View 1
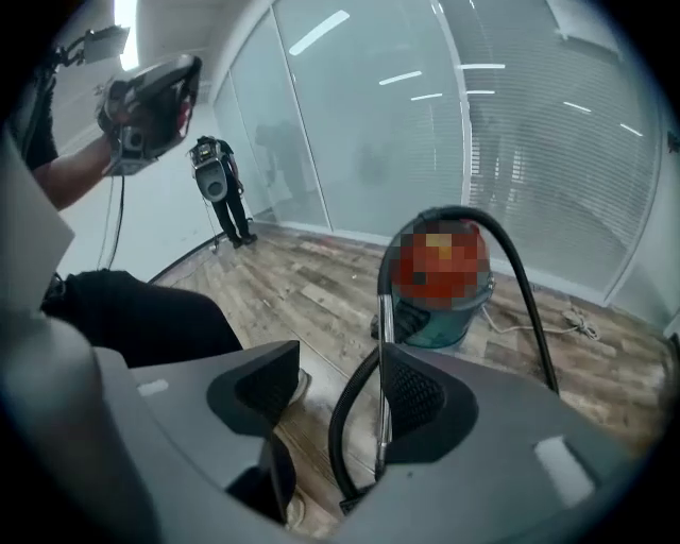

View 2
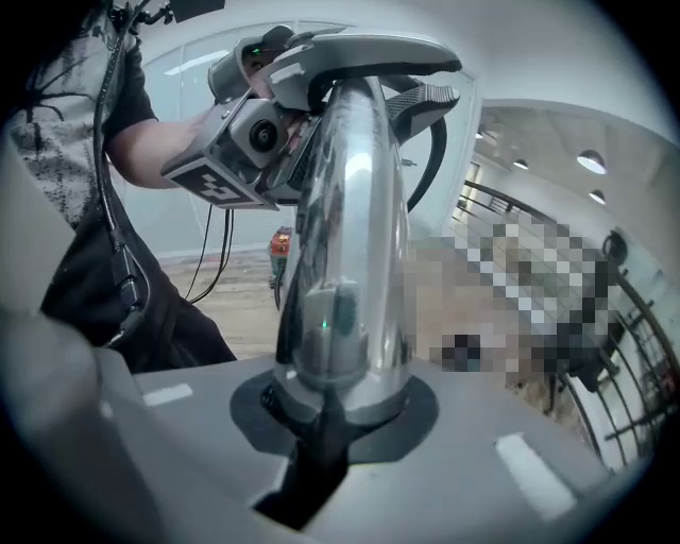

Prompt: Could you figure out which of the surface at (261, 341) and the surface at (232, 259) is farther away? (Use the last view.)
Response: The surface at (232, 259)

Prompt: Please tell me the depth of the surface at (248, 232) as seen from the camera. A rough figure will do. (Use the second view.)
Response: Around 154 cm

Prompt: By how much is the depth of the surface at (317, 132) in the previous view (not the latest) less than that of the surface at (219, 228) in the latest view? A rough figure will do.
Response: 51 cm

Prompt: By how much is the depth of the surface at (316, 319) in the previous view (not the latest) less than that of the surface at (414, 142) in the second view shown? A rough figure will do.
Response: 54 cm

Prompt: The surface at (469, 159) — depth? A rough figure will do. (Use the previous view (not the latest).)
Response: Around 53 cm

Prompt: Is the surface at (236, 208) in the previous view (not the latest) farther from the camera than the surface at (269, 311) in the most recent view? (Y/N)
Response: Y

